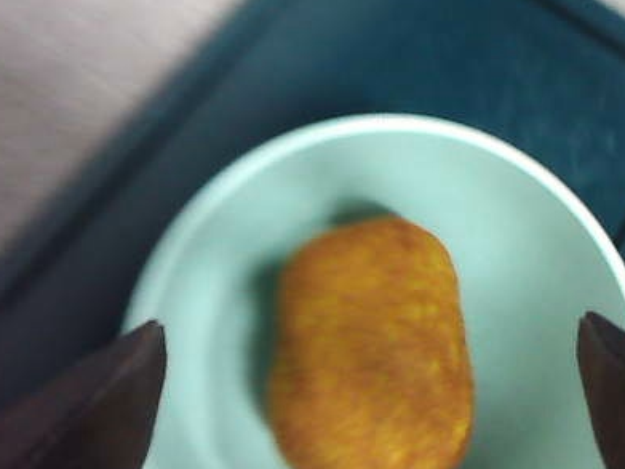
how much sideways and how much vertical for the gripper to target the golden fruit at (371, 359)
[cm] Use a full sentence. Move the gripper 0.2 centimetres to the left and 3.8 centimetres down.
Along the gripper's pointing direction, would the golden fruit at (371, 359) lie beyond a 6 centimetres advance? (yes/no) No
